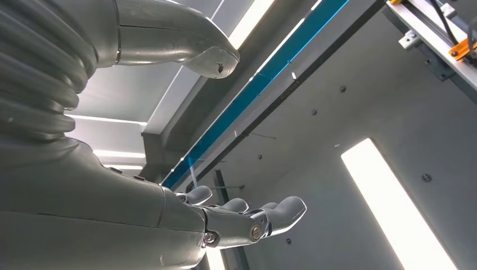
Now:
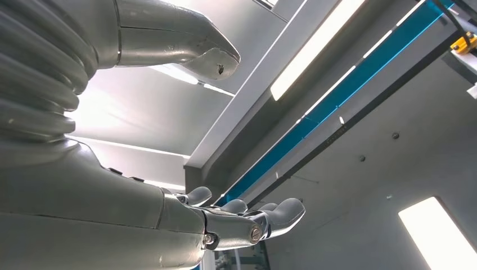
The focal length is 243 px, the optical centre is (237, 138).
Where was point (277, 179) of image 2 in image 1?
[236, 137]
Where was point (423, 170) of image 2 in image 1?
[364, 118]
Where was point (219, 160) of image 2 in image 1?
[178, 124]
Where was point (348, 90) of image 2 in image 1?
[298, 45]
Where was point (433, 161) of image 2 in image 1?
[373, 110]
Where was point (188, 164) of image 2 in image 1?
[145, 131]
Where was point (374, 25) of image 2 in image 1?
out of view
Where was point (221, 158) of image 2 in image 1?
[180, 122]
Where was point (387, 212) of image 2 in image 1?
[335, 158]
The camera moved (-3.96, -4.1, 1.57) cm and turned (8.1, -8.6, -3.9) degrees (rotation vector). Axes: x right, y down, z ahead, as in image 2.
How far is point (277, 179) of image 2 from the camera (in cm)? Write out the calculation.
Same point in image 1: (236, 137)
Lens distortion: small
Without the rotation = (236, 137) rotated by (-8.1, 8.6, 3.9) degrees = (272, 173)
Shift in y = 173 - 179 = -6 px, too small to triangulate
Estimated depth ~ 181.0 cm
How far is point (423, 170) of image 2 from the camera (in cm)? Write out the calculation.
Same point in image 1: (364, 118)
Lens distortion: small
Without the rotation = (364, 118) rotated by (-8.1, 8.6, 3.9) degrees = (415, 163)
Shift in x = 415 - 423 = -8 px, too small to triangulate
Estimated depth ~ 144.7 cm
